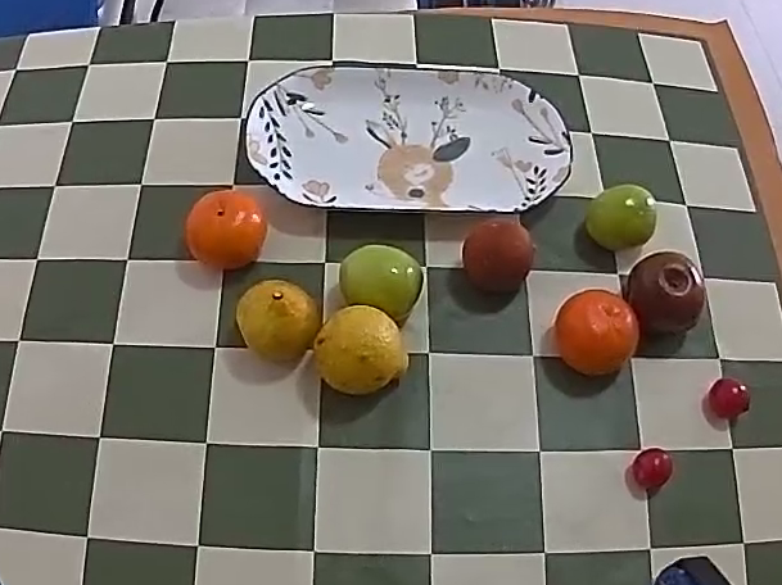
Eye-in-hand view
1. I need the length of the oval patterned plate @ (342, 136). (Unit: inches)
10.8 in
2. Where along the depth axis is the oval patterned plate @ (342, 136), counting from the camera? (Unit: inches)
25.8 in
